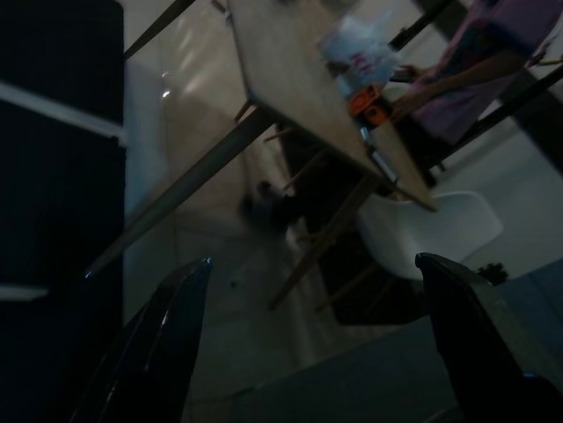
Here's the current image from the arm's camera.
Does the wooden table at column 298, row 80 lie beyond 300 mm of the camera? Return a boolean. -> true
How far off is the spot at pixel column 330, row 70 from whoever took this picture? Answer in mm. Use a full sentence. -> The camera is separated from the spot at pixel column 330, row 70 by 958 mm.
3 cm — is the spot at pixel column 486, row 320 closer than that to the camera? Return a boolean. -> false
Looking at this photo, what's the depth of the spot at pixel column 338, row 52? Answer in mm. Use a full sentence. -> Along the camera's viewing axis, the spot at pixel column 338, row 52 is 955 mm out.
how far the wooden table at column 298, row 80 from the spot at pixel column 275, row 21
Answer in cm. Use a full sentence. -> The distance of the wooden table at column 298, row 80 from the spot at pixel column 275, row 21 is about 22 cm.
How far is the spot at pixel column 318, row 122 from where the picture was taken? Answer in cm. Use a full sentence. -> The spot at pixel column 318, row 122 sits 71 cm from the camera.
